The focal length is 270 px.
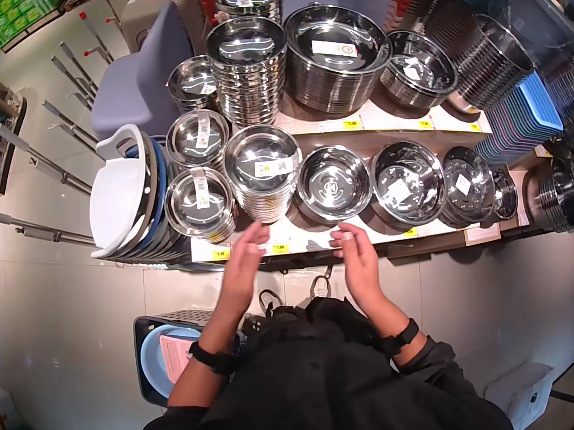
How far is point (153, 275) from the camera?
127.3 cm

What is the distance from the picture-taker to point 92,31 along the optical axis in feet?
2.223

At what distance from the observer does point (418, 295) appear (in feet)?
4.398

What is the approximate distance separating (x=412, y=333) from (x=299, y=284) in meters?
0.998

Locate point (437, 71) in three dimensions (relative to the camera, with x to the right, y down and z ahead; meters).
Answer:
(0.335, -0.317, 0.456)

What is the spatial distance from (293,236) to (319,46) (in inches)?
15.87

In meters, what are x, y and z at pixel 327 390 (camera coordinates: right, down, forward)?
(0.051, 0.216, 0.272)

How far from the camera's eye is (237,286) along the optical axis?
354mm

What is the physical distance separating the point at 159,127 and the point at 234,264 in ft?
1.566

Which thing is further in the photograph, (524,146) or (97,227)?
(97,227)

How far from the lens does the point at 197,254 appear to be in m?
0.587

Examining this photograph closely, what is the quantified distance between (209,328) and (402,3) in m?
1.184

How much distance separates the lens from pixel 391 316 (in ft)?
1.227

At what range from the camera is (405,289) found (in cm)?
134.6

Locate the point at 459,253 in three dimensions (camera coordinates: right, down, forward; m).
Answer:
(1.058, 0.230, 1.363)

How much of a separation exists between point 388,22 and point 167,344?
4.864 ft

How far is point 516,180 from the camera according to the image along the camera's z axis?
2.169 ft

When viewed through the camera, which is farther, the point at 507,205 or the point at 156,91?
the point at 507,205

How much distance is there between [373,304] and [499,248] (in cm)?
160.4

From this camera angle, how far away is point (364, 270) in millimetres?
396
